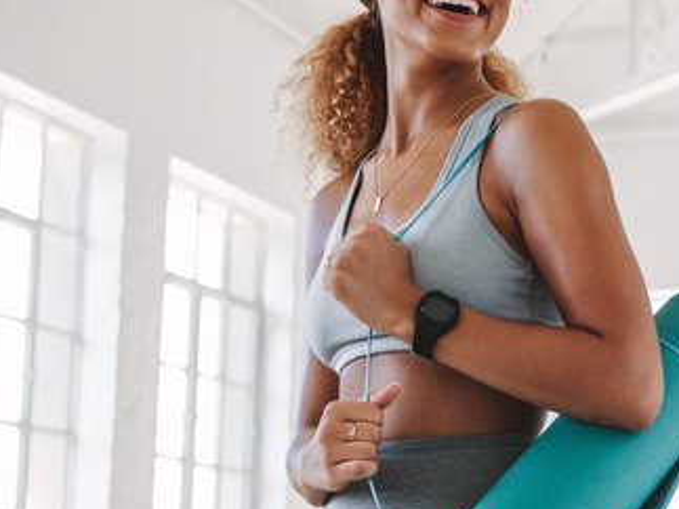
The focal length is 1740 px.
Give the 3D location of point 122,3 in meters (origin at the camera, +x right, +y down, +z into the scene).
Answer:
(-0.97, -1.13, 7.96)

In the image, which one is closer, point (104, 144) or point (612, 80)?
point (104, 144)

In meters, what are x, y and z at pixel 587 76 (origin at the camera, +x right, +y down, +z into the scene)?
(1.57, -1.12, 10.93)

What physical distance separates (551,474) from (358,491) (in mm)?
227

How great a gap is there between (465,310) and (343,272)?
0.11 meters

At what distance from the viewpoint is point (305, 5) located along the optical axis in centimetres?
936

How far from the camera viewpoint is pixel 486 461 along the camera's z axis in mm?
1404

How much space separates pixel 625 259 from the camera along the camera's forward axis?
1365mm

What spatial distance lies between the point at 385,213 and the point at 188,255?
7.38 metres

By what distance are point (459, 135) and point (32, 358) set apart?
20.6 feet

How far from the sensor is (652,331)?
1.34 m

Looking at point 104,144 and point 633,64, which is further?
point 633,64

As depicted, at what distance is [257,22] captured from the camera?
30.2 ft

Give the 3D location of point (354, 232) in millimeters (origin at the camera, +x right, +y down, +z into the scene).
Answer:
(13, -18, 1458)

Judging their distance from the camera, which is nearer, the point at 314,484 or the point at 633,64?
the point at 314,484

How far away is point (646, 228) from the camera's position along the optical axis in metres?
11.4

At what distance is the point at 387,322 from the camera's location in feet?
4.64

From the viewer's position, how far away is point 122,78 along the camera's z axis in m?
7.95

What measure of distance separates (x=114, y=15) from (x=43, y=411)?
1790 mm

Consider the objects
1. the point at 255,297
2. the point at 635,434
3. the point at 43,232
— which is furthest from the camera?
the point at 255,297

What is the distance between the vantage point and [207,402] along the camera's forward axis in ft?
29.4

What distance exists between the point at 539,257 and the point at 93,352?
21.6ft

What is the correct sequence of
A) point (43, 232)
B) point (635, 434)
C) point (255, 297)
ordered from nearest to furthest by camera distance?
1. point (635, 434)
2. point (43, 232)
3. point (255, 297)
